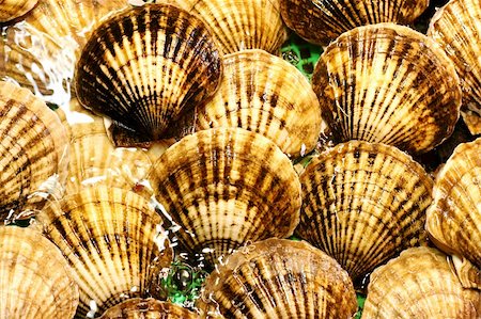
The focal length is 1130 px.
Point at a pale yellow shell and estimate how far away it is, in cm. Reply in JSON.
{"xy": [265, 101], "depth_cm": 83.2}
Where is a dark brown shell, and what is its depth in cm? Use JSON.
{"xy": [148, 67], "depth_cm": 80.1}
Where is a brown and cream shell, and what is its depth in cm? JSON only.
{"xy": [226, 190], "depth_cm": 79.4}
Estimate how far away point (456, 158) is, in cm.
80.2
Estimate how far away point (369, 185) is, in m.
0.814
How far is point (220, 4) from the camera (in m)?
0.860
